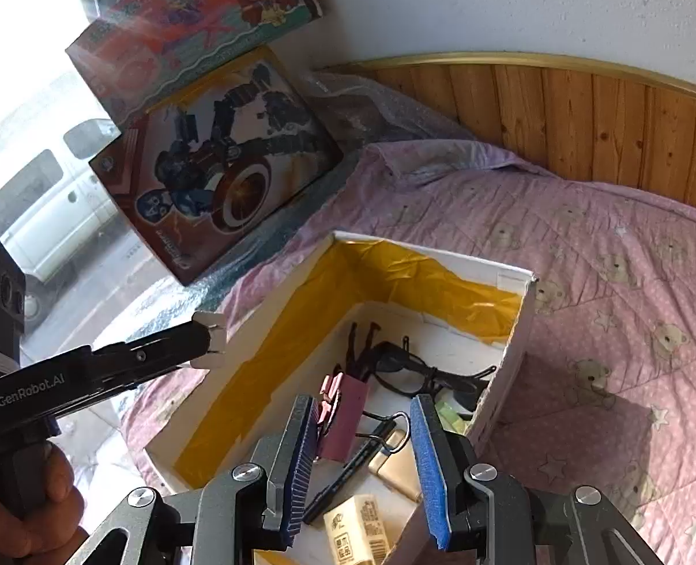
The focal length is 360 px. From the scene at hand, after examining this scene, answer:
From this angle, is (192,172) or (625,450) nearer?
(625,450)

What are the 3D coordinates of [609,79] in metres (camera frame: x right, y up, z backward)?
(0.402, 0.333, -0.374)

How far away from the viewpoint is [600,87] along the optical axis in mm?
397

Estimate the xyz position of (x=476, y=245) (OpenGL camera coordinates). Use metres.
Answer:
(0.185, 0.057, -0.493)

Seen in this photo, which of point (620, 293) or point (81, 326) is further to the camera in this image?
point (81, 326)

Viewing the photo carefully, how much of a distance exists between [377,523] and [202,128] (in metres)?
0.699

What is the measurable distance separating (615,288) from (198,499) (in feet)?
1.563

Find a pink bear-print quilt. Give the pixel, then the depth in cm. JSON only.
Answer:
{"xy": [653, 370], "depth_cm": 26.5}

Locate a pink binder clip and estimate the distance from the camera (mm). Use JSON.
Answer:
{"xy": [346, 418], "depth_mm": 130}

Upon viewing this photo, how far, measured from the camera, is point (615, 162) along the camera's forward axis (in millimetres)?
459

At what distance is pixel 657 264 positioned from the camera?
35.3 centimetres

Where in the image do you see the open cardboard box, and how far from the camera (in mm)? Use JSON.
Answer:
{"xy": [518, 335], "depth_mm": 251}

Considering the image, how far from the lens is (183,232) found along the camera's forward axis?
0.632 m

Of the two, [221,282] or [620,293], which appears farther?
[221,282]

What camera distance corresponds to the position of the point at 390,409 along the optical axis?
0.347 m

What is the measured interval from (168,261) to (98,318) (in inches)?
116.97

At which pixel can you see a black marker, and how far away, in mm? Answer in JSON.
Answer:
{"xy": [348, 471], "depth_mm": 304}

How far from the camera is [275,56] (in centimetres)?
65.2

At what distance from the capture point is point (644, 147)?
1.312ft

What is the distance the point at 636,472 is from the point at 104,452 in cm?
223.8

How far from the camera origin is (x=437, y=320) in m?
0.400
